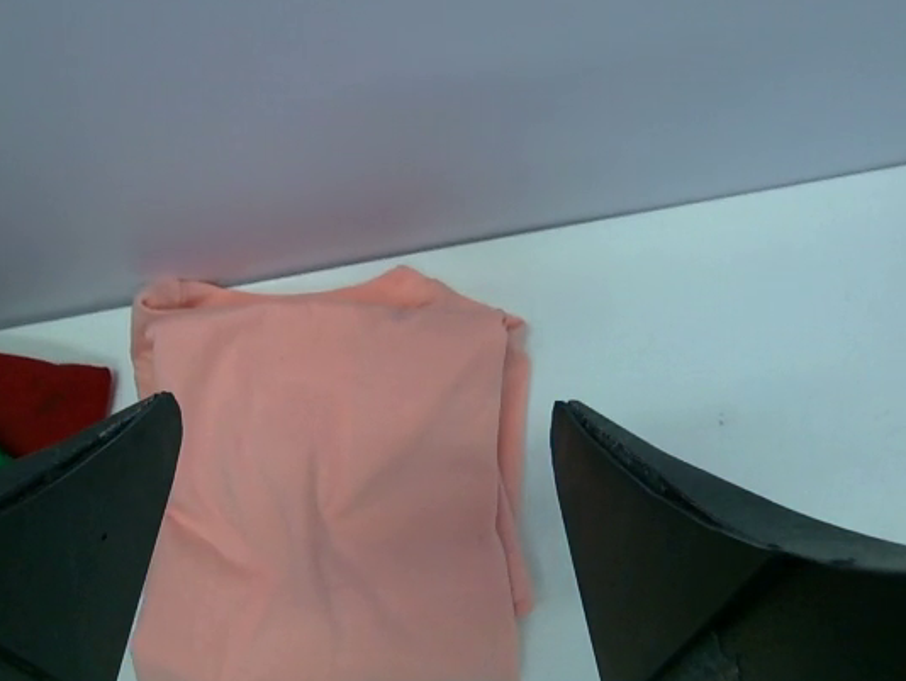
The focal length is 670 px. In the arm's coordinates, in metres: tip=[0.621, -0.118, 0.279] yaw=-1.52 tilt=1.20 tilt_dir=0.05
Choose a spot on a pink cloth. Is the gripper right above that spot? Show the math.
Pink cloth: at (336, 554)
Going straight down, the gripper lands at: (377, 494)
Error right in the picture ≈ -0.023 m
Error up in the picture ≈ -0.033 m
Picture right, in the arm's axes = (cos(yaw), sin(yaw)) = (cos(-1.52), sin(-1.52)) = (0.051, -0.999)
Picture up, in the arm's axes = (-sin(yaw), cos(yaw)) = (0.999, 0.051)
Move = error right * picture right + error up * picture up = -0.023 * (0.051, -0.999) + (-0.033) * (0.999, 0.051) = (-0.034, 0.021) m
Goal = tip + move = (0.621, -0.118) + (-0.034, 0.021) = (0.587, -0.097) m
Distance to move = sqrt((-0.034)^2 + 0.021^2) = 0.040 m
Lined up (within 0.02 m)? 0.040 >= 0.02, so no
